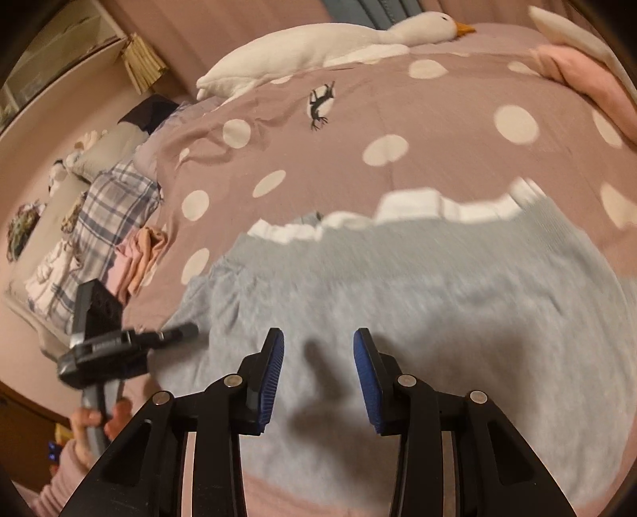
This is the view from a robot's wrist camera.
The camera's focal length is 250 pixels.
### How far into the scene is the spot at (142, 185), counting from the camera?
0.750 m

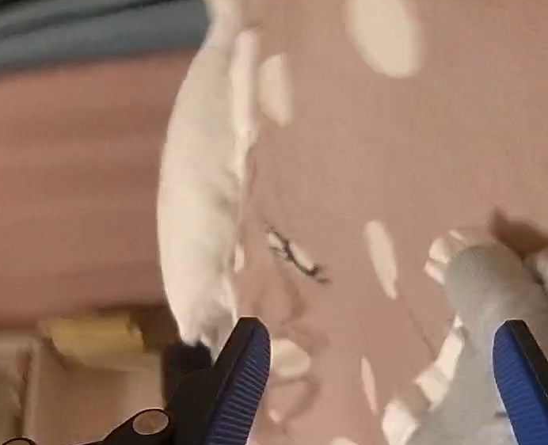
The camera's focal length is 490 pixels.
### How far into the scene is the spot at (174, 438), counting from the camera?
0.078 m

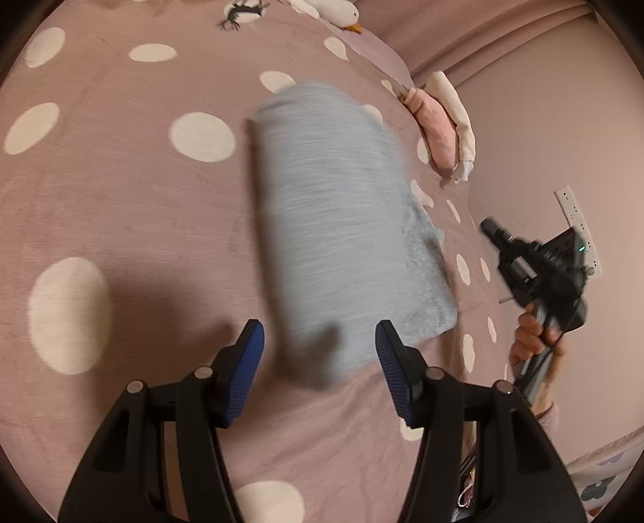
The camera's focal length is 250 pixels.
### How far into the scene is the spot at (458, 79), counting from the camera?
1.014 m

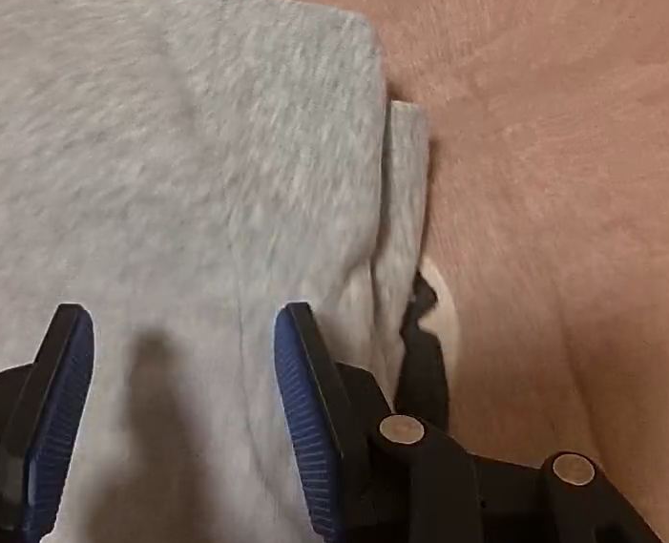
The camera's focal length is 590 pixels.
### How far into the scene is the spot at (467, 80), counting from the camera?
0.191 m

